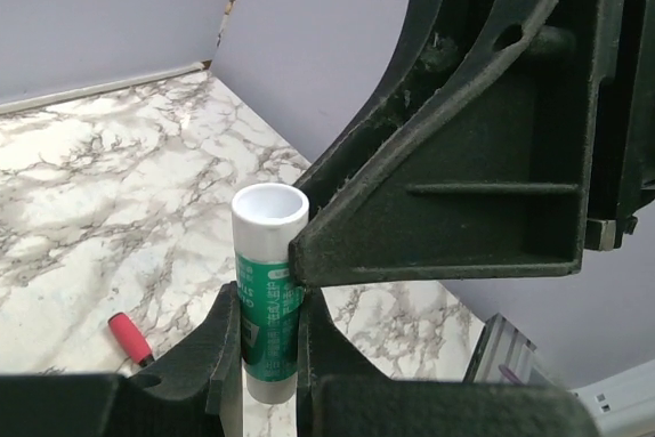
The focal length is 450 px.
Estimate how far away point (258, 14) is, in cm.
81.9
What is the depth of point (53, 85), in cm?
64.8
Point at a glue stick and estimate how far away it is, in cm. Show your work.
Pixel: (268, 211)
Endpoints: (239, 293), (302, 293)
Size in the image = 302 - 239 = 63 px
Real size: about 1.7 cm
Depth = focal length * real size / size in the image = 450 * 1.7 / 63 = 12.1 cm
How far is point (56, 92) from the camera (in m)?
0.659
